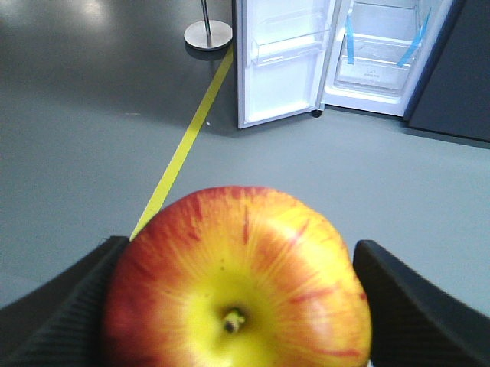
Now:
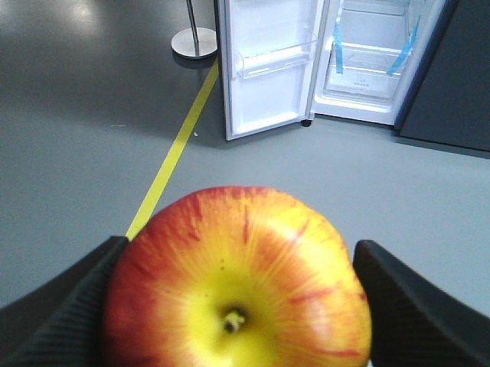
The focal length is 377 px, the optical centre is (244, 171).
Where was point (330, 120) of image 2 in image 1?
[339, 111]
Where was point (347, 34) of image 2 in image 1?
[358, 26]
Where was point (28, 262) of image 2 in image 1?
[47, 241]
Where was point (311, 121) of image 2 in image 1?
[321, 112]
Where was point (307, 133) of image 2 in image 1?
[317, 123]
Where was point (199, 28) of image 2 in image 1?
[212, 21]
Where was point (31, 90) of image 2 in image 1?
[48, 79]
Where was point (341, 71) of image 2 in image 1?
[352, 62]
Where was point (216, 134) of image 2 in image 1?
[228, 123]
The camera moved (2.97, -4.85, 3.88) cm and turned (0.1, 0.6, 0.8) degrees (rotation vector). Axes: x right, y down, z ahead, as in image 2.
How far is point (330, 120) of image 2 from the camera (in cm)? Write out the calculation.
Same point in image 1: (339, 111)
Lens distortion: small
Without the rotation = (339, 111) rotated by (-0.1, -0.6, -0.8) degrees = (334, 111)
Shift in y = 111 − 120 = -9 px, too small to triangulate
Depth ≈ 170.3 cm
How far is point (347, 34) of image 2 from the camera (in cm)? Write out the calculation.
Same point in image 1: (358, 26)
Lens distortion: small
Without the rotation = (358, 26) rotated by (-0.1, -0.6, -0.8) degrees = (352, 26)
Shift in y = 26 − 34 = -8 px, too small to triangulate
Depth ≈ 158.5 cm
